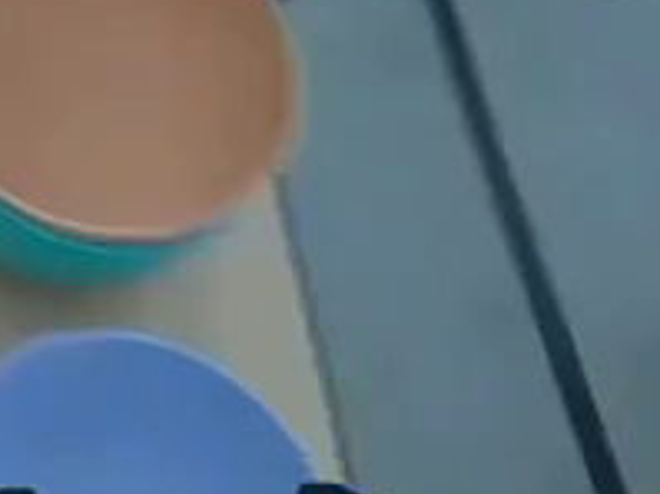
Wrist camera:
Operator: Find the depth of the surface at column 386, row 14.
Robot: It's roughly 2.210 metres from the lens.
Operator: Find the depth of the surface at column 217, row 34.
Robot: It's roughly 0.457 metres from the lens.
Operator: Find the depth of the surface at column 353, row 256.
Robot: It's roughly 1.819 metres from the lens.
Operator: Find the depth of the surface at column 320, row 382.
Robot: It's roughly 0.510 metres from the lens.
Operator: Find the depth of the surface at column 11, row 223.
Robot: It's roughly 0.376 metres from the lens.
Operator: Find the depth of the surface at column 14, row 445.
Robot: It's roughly 0.357 metres from the lens.
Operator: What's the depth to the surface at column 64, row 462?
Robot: About 0.379 metres.
